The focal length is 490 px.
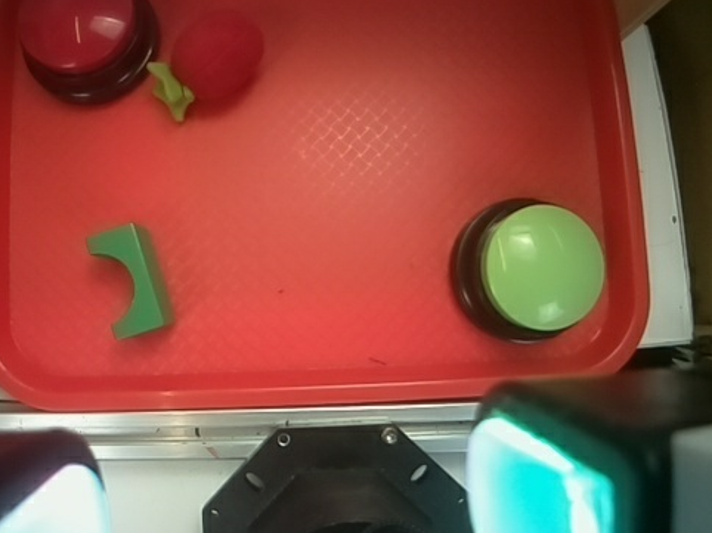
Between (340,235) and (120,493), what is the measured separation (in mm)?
206

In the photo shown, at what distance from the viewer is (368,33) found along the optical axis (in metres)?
0.323

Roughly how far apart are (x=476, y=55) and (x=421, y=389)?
0.219m

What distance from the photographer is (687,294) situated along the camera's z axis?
0.340 metres

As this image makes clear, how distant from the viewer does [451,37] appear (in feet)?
1.082

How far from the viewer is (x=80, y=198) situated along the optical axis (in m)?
0.283

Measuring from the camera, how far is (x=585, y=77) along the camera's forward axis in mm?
338

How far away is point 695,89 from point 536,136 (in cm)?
11.5

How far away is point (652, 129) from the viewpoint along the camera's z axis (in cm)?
34.8

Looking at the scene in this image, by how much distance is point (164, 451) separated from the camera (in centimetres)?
27.4

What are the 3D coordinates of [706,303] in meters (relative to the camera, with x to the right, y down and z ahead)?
(0.233, 0.024, 0.333)

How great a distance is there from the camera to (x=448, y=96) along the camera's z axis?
32.5cm

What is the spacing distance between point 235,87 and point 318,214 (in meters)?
0.090

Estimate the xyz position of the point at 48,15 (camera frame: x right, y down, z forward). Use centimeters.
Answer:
(-17.9, -14.9, 26.1)

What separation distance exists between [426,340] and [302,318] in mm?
77

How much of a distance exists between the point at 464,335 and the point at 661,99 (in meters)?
0.221

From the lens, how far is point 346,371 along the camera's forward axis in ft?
0.967

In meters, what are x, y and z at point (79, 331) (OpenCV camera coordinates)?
(-0.167, 0.039, 0.274)
